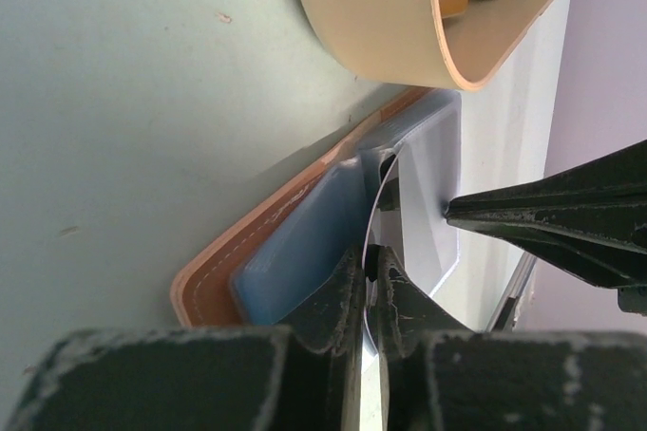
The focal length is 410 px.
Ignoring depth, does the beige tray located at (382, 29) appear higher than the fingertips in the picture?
yes
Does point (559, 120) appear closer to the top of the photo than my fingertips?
yes
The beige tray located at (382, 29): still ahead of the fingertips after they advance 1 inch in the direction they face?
no
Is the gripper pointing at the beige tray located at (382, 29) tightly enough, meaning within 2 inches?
no
